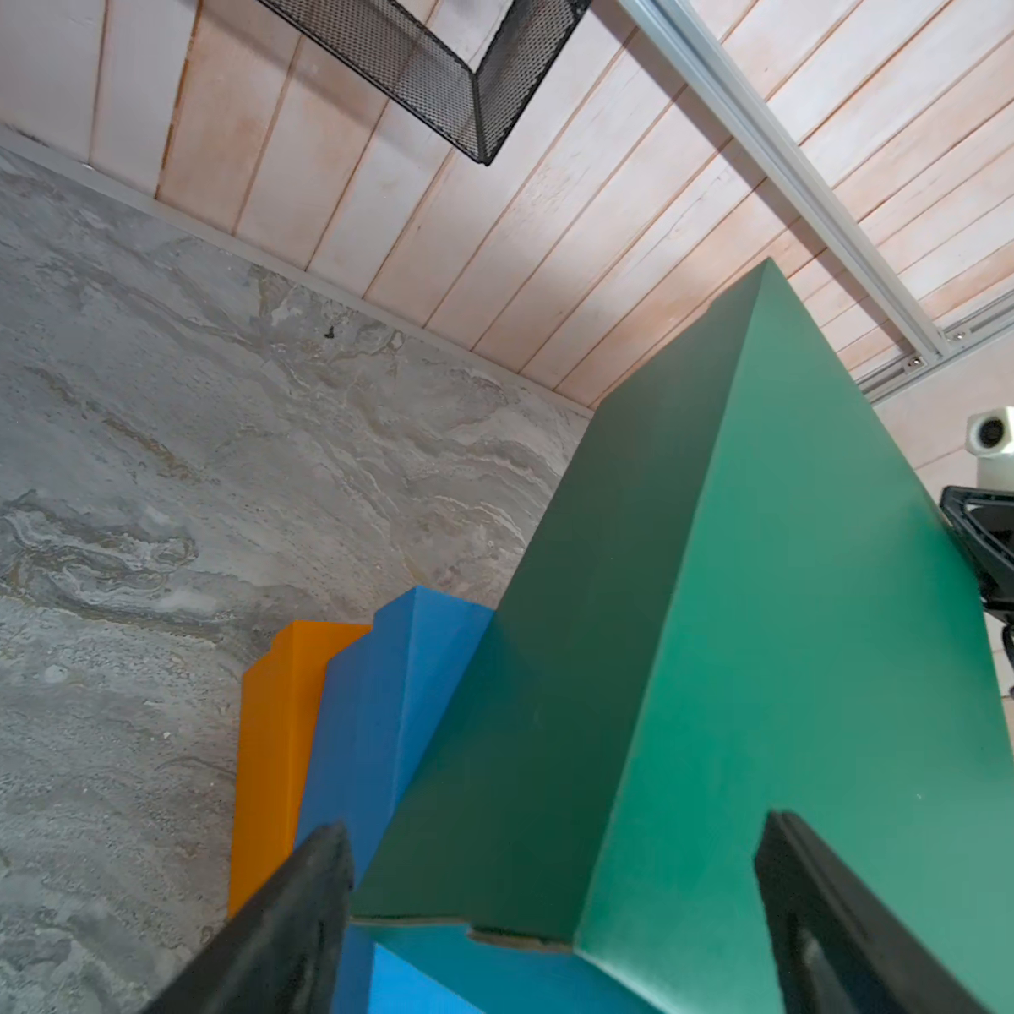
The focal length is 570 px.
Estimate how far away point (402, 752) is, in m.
0.220
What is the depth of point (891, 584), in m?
0.257
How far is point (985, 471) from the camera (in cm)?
41.6
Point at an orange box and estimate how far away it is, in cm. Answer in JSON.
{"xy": [280, 728], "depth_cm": 31.6}
